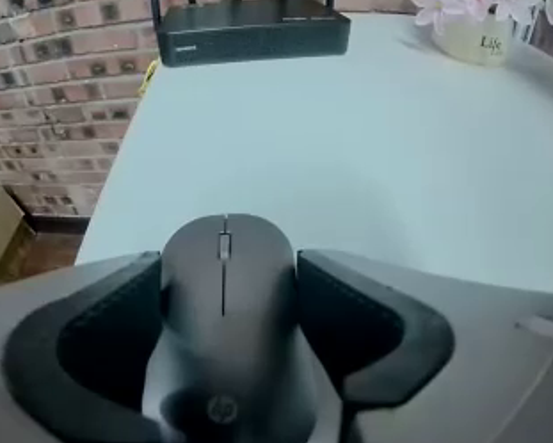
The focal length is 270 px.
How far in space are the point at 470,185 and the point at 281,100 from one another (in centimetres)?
16.9

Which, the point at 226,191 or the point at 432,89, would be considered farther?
the point at 432,89

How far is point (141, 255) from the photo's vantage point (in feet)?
0.354

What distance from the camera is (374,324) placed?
8.9cm

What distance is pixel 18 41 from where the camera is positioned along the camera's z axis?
34.1cm

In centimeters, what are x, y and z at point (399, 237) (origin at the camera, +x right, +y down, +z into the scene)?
(6.9, 1.2, 15.7)

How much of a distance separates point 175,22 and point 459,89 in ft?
1.173

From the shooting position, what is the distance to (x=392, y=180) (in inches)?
7.14

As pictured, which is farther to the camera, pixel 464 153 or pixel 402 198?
pixel 464 153

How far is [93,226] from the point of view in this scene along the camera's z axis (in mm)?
142

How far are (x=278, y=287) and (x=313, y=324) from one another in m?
0.022

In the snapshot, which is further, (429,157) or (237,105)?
(237,105)

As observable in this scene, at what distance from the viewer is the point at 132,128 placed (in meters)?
0.195

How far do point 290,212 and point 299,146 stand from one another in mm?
60

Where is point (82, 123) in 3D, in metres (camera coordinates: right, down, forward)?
(-0.506, -0.224, 0.559)

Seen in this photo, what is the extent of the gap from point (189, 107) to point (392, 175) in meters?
0.177

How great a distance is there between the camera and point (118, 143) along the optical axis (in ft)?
2.073

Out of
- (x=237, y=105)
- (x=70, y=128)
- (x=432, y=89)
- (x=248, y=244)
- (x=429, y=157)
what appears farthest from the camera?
(x=70, y=128)

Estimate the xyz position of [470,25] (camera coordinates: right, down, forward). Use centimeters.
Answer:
(29.1, -24.1, 27.9)

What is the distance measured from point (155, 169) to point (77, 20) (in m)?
0.511

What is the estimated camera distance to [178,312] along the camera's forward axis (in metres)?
0.117

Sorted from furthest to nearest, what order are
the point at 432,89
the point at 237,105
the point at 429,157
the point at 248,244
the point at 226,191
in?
the point at 432,89
the point at 237,105
the point at 429,157
the point at 226,191
the point at 248,244

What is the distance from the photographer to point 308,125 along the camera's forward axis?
0.211m
